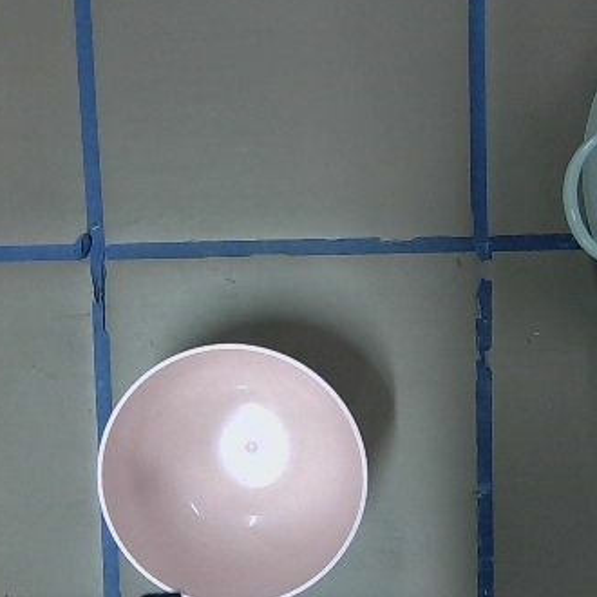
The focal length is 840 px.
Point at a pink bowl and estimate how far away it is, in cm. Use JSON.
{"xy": [230, 474], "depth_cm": 52.6}
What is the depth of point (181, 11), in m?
0.51
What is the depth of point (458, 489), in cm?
53.3
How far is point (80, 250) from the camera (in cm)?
51.7
